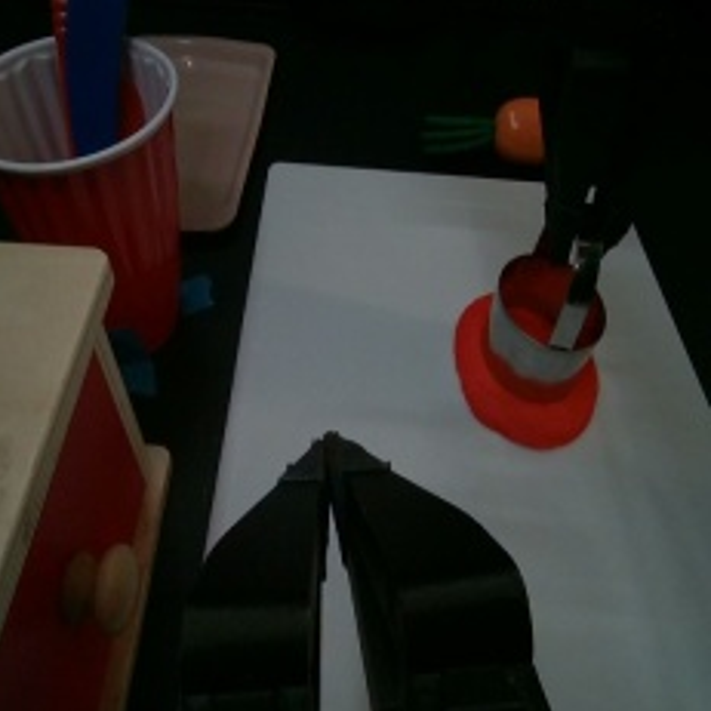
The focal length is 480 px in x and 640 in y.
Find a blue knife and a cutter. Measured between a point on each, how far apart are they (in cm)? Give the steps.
Blue knife: at (87, 32), depth ≈ 22.4 cm
Cutter: at (546, 321), depth ≈ 24.8 cm
Offset in the image plane ≈ 24.8 cm
Depth offset = 24.8 − 22.4 = 2.4 cm
Straight-line distance = √(offset in the image plane² + depth offset²) = √(24.8² + 2.4²) = 24.9 cm
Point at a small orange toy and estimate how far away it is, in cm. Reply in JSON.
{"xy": [515, 124], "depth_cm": 35.8}
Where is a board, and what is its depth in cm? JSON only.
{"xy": [417, 404], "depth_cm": 26.6}
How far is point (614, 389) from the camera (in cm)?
27.3
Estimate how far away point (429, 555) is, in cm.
7.9
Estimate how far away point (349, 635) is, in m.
0.21
